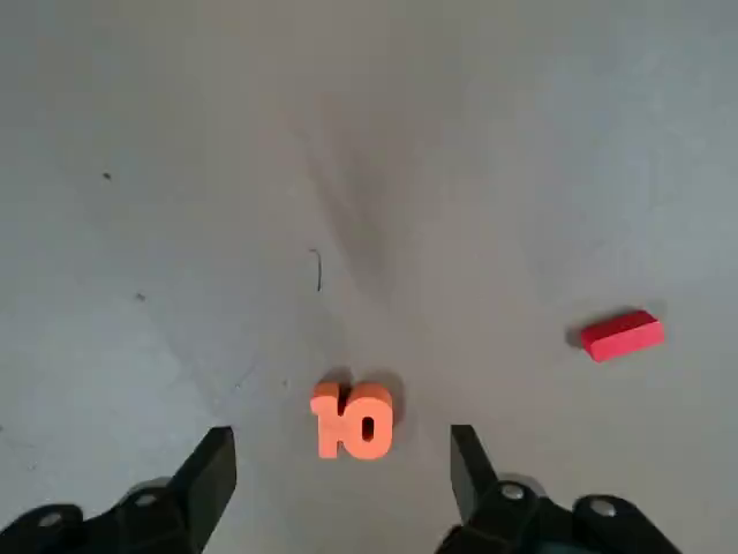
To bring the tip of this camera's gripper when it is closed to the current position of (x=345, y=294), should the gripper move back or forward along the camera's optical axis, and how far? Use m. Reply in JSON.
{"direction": "forward", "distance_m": 0.050}

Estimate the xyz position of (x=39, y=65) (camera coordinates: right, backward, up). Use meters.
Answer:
(-0.130, -0.175, 0.084)

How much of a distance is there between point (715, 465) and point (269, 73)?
291mm

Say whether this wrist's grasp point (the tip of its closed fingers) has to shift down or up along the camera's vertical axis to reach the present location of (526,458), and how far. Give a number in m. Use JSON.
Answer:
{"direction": "down", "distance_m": 0.040}

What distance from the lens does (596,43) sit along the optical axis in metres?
0.17

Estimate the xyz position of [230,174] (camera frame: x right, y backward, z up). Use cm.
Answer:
(-5.9, -18.8, 4.4)

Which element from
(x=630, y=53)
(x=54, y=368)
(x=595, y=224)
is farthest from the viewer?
(x=54, y=368)

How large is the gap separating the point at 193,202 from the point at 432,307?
0.12 metres

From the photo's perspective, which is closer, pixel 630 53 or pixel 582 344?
pixel 630 53

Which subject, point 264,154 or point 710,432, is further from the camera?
point 710,432

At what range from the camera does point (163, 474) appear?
24.3 centimetres

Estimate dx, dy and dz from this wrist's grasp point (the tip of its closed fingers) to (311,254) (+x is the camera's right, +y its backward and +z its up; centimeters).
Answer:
(-1.8, -4.4, 6.6)

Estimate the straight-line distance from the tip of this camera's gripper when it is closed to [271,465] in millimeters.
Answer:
106

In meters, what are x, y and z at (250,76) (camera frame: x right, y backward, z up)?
(-0.047, -0.175, 0.080)

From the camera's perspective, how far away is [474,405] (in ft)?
0.74

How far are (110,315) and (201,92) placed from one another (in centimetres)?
11.3

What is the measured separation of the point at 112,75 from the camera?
0.18 meters

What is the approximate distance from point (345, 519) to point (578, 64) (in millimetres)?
252

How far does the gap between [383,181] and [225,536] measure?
221 mm

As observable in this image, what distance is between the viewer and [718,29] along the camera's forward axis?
0.546 feet

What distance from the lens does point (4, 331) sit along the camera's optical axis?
8.48 inches

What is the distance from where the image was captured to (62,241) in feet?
0.65

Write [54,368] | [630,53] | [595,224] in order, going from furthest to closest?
[54,368]
[595,224]
[630,53]

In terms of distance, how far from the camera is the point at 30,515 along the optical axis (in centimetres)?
9.4

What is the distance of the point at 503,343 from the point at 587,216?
0.07 meters

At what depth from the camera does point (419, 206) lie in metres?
0.19
